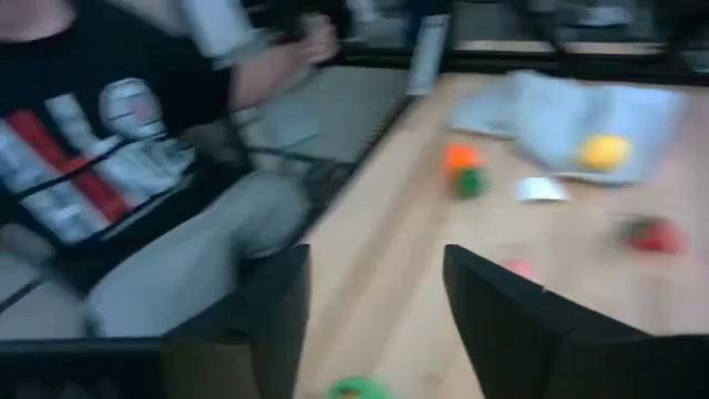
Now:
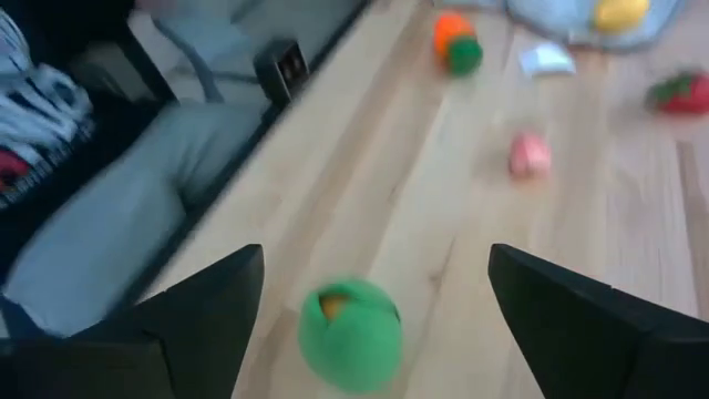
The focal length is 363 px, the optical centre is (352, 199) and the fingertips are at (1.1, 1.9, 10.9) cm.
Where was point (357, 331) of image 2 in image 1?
out of view
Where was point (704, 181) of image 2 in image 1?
[668, 308]
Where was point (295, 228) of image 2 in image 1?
[322, 321]
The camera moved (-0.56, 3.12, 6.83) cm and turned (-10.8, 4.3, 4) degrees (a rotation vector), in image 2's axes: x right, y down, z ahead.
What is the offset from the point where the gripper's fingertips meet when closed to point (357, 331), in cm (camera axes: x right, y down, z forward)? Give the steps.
Match in image 1: out of view, so can't triangulate
Estimated depth ≈ 15.1 cm
Right of the camera = (x − centre x) × depth / focal length = (357 − 352) × 15.1 / 363 = 0.2 cm
Down from the camera = (y − centre y) × depth / focal length = (331 − 199) × 15.1 / 363 = 5.5 cm
Offset = (right, down, depth) − fingertips = (0.2, 5.5, 15.1) − (1.1, 1.9, 10.9) = (-0.9, 3.6, 4.2) cm
Is that point where the fingertips would close? no
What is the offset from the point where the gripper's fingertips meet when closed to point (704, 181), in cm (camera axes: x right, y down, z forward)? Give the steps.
Match in image 1: (668, 308)
Lens distortion: small
With the camera's turn undone = (668, 308) rotated by (10.8, -4.3, -4) degrees = (618, 213)
Disparity in x = 618 − 704 = -86 px
Pixels from centre = 618 − 352 = 266 px
Depth = (focal length × move right − pixels from centre × move ahead) / disparity = (363 × (-0.56) − 266 × 6.83) / (-86) = (-203.28 − 1816.78) / (-86) = -2020.06 / (-86) = 23.5 cm
Right of the camera ≈ 23.1 cm
Down from the camera ≈ -1.2 cm
Offset = (right, down, depth) − fingertips = (23.1, -1.2, 23.5) − (1.1, 1.9, 10.9) = (22.0, -3.1, 12.6) cm
Is that point where the fingertips would close? no
